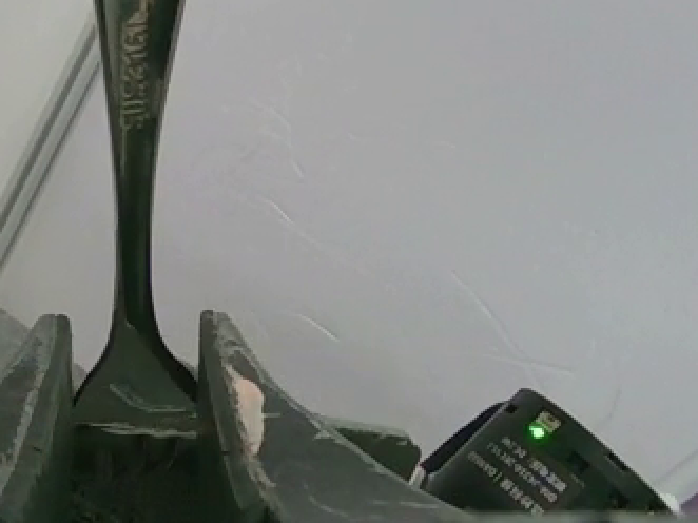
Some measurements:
How far does the camera sit from the surface at x=690, y=418? About 830 mm.
The surface at x=338, y=108 to the surface at x=11, y=125, how far? About 342 mm.
In terms of distance from the camera, by what margin does the surface at x=39, y=192 exceed the surface at x=648, y=173? About 152 mm.
what is distance between the surface at x=648, y=173 and the surface at x=690, y=418 About 205 mm.
Report the depth value at the surface at x=338, y=108. About 900 mm.
How much distance separates the camera from the surface at x=692, y=180? About 821 mm.
What's the depth of the surface at x=597, y=304 in this frame? About 847 mm.
